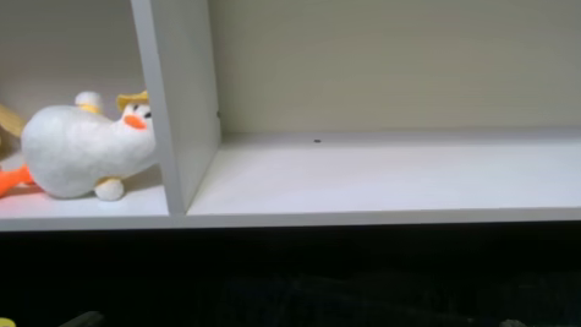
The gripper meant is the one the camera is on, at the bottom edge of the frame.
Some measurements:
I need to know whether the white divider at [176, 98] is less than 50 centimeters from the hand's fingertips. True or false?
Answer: True
